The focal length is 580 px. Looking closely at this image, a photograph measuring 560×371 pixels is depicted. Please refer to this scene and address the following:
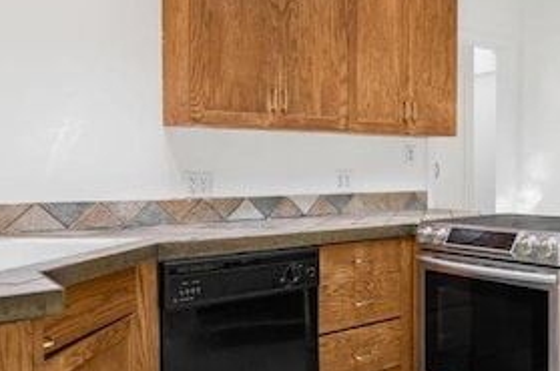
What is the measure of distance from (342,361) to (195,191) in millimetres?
1043

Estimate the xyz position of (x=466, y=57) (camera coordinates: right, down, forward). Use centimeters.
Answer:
(132, -91, 391)

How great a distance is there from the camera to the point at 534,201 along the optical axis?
3.87 m

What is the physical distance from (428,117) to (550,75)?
129 cm

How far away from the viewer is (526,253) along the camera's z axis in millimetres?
2041

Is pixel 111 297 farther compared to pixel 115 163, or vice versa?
pixel 115 163

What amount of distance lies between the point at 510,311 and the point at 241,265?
104 centimetres

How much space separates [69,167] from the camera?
104 inches

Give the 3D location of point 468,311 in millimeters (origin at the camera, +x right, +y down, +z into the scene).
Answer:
(793, 531, 2337)

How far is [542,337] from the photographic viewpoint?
6.54ft

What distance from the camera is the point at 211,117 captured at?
8.42 ft

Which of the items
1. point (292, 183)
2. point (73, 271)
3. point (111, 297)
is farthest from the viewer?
point (292, 183)

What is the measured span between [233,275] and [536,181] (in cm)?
259

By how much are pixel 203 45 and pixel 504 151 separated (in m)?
2.45

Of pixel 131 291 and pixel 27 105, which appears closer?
pixel 131 291

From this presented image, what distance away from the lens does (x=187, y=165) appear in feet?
9.40

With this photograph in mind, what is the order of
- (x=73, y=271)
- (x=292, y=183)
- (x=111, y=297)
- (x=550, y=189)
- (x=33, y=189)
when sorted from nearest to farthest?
1. (x=73, y=271)
2. (x=111, y=297)
3. (x=33, y=189)
4. (x=292, y=183)
5. (x=550, y=189)

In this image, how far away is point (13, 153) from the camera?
8.31 ft

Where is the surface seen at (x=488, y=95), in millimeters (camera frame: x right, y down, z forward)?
(1929, -836, 5090)

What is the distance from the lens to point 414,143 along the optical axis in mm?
3513

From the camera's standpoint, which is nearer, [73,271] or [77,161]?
[73,271]

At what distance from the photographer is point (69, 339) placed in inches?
66.5

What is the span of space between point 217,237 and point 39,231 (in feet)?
2.52
